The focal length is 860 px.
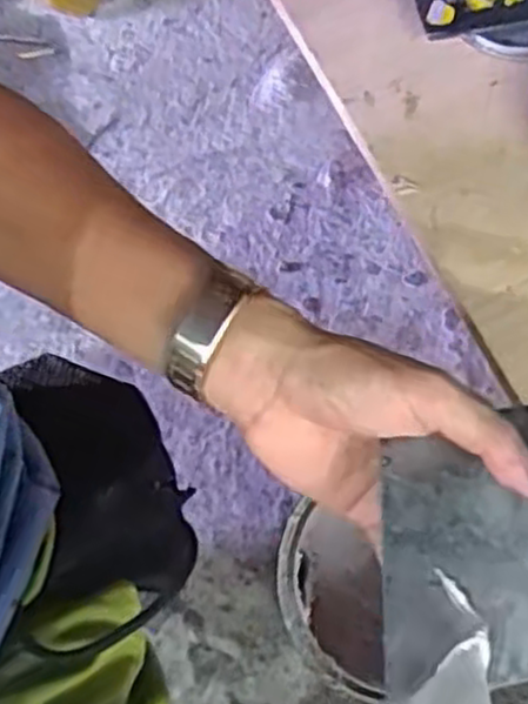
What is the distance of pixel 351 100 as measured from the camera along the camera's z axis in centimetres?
52.1

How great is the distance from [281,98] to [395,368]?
2.331 ft

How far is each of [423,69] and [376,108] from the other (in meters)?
0.04

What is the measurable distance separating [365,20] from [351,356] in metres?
0.28

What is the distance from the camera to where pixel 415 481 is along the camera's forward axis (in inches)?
14.06

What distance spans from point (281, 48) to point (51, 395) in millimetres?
587

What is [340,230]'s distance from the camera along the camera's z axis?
929mm

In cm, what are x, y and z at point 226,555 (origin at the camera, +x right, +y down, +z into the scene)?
(-3.1, 17.7, 83.2)

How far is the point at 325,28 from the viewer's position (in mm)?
534

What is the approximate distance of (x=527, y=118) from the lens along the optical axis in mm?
509

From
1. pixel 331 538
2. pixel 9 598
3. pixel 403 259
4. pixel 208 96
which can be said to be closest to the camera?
pixel 9 598

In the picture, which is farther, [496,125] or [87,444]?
[87,444]

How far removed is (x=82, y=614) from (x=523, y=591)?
0.790 feet

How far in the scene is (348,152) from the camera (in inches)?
37.75

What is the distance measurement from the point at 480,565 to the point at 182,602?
51.7cm

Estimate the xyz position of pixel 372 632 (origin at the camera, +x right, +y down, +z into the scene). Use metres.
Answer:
(0.085, 0.208, 0.702)

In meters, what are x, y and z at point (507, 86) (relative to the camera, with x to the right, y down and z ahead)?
(0.154, -0.167, 0.514)

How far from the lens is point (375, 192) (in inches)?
36.77

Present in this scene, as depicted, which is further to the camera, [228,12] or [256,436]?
[228,12]

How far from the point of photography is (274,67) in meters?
1.00

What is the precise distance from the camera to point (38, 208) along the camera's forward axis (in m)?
0.39

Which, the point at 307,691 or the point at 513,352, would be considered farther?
the point at 307,691

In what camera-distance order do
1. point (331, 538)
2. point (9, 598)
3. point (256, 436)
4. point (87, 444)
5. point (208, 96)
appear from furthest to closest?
point (208, 96), point (331, 538), point (87, 444), point (9, 598), point (256, 436)
